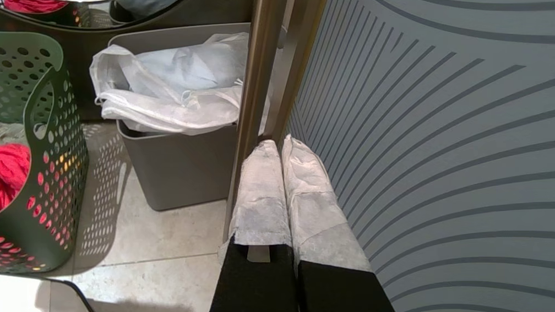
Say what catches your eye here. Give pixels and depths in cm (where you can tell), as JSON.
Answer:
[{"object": "striped glass panel", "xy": [447, 158]}, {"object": "metal post", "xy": [255, 102], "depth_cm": 34.2}]

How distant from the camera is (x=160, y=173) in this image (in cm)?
64.4

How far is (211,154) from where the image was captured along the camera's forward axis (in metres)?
0.637

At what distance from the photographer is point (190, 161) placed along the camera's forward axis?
63.5 cm

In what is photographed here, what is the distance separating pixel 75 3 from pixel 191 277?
1.841 ft

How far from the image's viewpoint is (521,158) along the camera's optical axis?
184 millimetres

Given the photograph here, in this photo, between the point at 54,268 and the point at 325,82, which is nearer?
the point at 325,82

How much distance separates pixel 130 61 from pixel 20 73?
277mm

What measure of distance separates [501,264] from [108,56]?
58.7cm

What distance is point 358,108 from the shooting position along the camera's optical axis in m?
0.311

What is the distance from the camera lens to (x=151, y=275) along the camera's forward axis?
27.31 inches

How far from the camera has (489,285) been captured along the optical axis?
210 mm

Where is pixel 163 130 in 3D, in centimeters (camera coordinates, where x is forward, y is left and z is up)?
(53.1, 17.4, 3.9)

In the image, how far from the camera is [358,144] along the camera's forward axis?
1.047 ft

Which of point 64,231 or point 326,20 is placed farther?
point 64,231

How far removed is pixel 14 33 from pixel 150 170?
0.343 metres

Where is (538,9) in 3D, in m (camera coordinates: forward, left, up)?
(0.168, -0.116, 0.065)

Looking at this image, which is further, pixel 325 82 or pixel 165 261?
pixel 165 261
